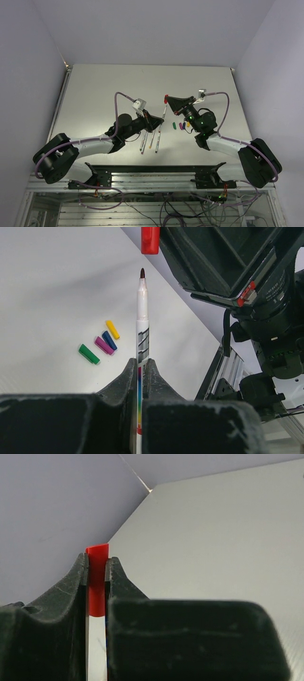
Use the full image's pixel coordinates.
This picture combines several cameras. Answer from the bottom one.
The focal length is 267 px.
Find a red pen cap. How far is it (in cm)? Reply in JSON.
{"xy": [96, 572], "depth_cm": 14.3}
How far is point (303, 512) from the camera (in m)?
0.419
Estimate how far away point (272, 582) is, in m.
0.367
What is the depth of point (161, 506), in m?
0.771
